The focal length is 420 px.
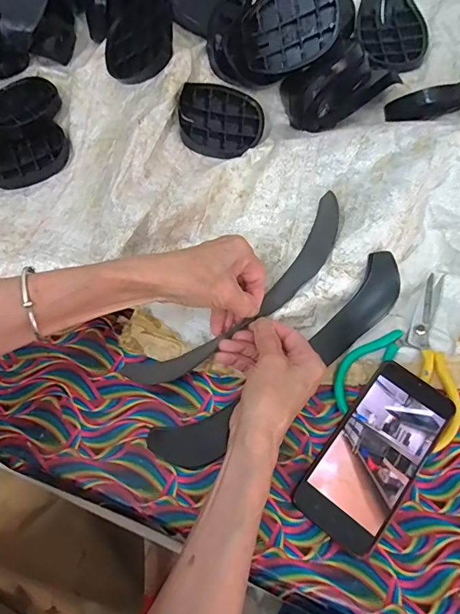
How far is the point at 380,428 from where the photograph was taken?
384mm

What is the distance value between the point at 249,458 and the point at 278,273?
0.21 metres

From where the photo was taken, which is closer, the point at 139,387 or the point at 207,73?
the point at 139,387

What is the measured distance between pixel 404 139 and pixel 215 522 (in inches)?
16.23

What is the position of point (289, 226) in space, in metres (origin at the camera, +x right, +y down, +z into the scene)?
(0.067, -0.091, 0.474)

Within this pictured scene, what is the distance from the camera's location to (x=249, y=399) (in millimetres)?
338

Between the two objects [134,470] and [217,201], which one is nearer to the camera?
[134,470]

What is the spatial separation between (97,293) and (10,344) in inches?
2.94

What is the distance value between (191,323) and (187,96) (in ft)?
0.92

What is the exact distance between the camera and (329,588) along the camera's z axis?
0.34m

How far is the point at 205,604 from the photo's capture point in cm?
27.6

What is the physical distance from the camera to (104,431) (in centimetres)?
39.5

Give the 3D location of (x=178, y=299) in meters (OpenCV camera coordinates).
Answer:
(-0.043, -0.006, 0.353)

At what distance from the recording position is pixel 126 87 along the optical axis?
552mm

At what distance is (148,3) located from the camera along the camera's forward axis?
0.54 metres

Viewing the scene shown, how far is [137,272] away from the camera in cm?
33.2

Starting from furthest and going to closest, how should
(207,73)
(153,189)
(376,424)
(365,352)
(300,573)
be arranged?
(207,73) > (153,189) > (365,352) > (376,424) > (300,573)

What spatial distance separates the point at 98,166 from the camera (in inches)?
21.14

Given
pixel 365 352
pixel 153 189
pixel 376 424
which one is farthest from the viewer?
pixel 153 189

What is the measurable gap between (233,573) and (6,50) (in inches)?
26.61

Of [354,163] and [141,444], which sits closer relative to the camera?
[141,444]

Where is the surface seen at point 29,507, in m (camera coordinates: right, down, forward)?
(-0.223, 0.223, 0.462)

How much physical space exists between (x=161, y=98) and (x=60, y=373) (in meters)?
0.34
